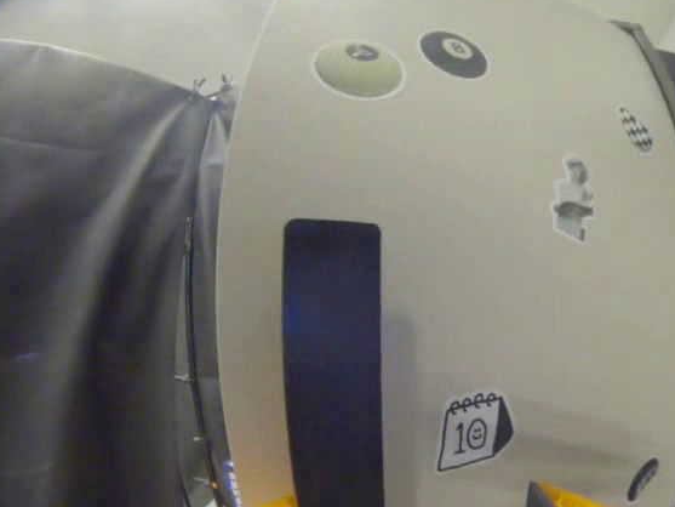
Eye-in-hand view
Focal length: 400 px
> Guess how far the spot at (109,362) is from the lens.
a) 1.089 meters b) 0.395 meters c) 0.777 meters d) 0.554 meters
c
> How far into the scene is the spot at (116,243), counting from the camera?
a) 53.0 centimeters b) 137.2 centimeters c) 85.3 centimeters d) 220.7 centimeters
c
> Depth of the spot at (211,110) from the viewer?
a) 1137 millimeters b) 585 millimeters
a
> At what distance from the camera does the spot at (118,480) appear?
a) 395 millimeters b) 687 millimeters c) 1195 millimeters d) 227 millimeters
b
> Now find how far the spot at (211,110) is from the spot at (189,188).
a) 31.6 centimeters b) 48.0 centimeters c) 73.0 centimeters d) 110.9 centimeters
a
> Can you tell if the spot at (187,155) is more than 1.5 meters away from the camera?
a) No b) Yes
a
